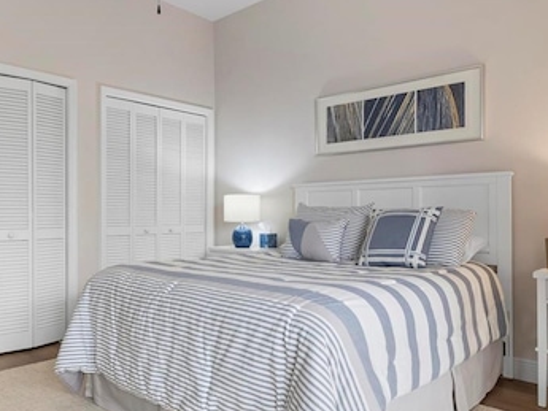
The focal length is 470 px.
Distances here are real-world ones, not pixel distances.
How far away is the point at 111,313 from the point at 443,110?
2.58 metres

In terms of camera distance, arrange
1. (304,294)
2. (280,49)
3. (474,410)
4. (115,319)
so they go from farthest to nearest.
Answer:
(280,49)
(474,410)
(115,319)
(304,294)

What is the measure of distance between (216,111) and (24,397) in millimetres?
3311

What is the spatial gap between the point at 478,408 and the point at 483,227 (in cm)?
116

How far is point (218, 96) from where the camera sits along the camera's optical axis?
16.0 feet

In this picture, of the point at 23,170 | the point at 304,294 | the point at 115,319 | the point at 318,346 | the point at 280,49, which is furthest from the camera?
the point at 280,49

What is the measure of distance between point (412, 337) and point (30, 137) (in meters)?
2.94

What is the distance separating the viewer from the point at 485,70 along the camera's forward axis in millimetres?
3326

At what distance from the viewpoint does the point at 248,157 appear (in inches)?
181

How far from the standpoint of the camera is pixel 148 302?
2.02 meters

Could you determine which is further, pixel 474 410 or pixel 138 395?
pixel 474 410

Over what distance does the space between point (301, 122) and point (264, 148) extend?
1.48 feet

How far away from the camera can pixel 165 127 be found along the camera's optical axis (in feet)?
14.4

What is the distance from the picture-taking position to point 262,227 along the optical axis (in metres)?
4.40

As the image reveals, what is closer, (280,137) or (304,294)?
(304,294)

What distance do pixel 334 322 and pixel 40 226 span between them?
2.71 m

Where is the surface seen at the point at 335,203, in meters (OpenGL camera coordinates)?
(0.47, 0.01, -3.91)

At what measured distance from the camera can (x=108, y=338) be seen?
216 cm

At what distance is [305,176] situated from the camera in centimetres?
419

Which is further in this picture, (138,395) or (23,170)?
(23,170)

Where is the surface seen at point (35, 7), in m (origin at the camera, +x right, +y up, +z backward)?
(-1.82, 1.52, -3.38)

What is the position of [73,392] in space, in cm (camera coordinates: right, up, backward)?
(-110, -103, -243)

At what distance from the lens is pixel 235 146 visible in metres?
4.69
